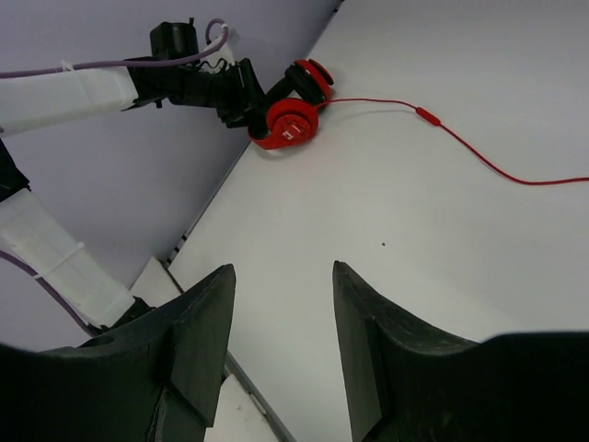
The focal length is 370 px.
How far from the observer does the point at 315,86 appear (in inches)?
23.44

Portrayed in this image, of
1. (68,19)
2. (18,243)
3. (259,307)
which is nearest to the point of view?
(18,243)

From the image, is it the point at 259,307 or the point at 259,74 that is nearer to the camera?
the point at 259,307

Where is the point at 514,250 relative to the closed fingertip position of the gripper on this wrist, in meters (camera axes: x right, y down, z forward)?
(0.214, 0.007, 0.195)

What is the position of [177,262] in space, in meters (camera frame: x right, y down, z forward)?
(-0.237, 0.078, 0.722)

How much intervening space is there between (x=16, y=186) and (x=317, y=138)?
1.377 ft

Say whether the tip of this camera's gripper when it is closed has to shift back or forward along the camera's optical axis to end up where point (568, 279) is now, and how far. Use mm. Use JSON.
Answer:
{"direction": "forward", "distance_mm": 159}

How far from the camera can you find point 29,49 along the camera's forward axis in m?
0.566

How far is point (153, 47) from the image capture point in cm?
54.4

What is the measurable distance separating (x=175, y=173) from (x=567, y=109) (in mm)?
663

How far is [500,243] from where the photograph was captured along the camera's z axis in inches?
14.00

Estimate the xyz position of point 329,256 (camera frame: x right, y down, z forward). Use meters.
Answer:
(0.043, 0.044, 0.486)

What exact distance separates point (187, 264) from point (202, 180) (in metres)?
0.204

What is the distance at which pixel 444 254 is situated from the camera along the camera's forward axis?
1.271 ft

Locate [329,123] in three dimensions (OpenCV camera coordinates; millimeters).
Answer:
(55, -168, 611)

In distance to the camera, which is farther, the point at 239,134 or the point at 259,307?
the point at 239,134

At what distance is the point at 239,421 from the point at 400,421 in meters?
0.457

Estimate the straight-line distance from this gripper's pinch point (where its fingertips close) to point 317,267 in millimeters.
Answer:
344

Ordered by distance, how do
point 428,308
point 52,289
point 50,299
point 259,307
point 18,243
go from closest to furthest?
1. point 428,308
2. point 18,243
3. point 52,289
4. point 259,307
5. point 50,299

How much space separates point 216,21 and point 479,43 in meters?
0.455

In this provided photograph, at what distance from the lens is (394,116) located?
524 mm

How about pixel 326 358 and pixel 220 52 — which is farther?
pixel 220 52

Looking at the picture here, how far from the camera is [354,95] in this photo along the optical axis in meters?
0.602

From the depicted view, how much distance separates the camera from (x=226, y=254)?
63.0cm

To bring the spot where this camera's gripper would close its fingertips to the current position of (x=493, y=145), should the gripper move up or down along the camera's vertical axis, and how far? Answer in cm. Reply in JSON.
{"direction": "up", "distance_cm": 10.6}

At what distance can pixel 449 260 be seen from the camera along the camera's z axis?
38.1 cm

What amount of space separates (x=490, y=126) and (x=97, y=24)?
2.055 ft
